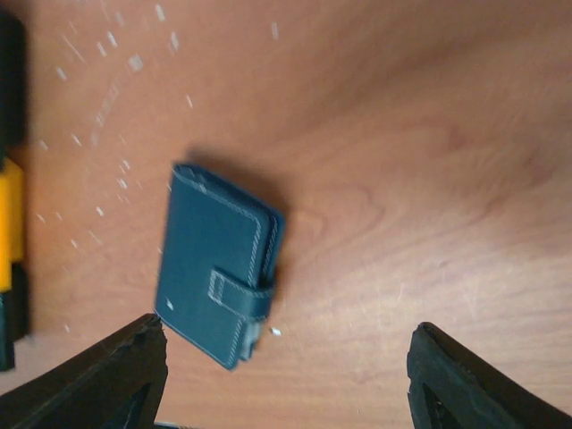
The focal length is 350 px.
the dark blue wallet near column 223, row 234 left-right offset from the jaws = left 0.034m
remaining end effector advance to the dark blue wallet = 0.084m
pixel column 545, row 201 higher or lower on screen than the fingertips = higher
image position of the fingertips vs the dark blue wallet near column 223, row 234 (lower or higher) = lower
